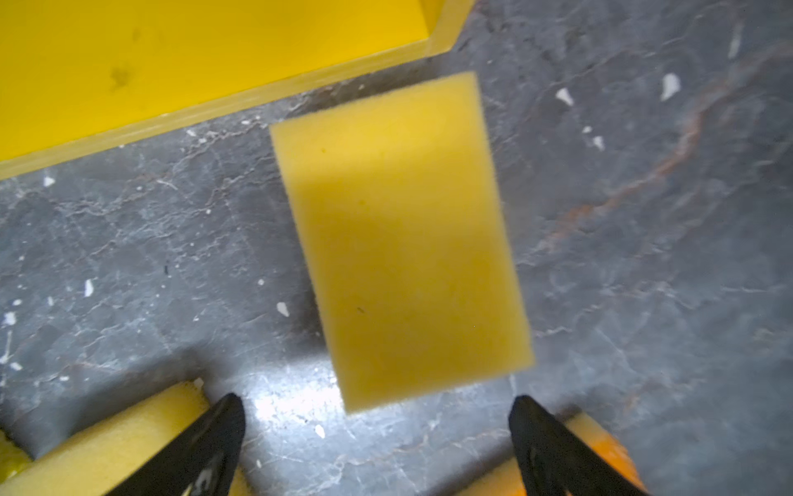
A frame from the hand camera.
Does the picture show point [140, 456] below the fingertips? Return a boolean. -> true
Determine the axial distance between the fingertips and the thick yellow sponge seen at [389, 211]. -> 1.0 inches
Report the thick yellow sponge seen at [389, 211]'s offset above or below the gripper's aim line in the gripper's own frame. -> 2.2 inches up
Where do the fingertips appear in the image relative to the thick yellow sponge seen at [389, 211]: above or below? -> below
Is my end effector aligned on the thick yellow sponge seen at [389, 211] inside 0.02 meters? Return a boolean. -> false
